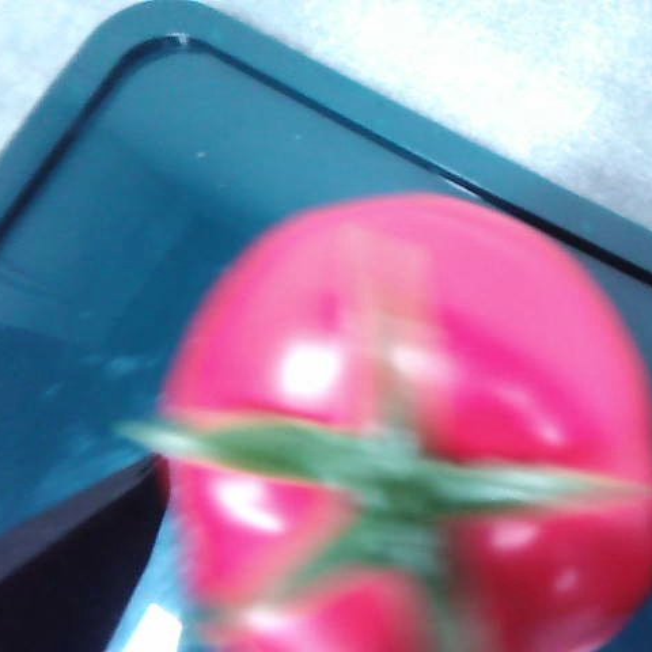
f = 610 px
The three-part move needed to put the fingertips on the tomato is 15mm right, 39mm up and 35mm back.
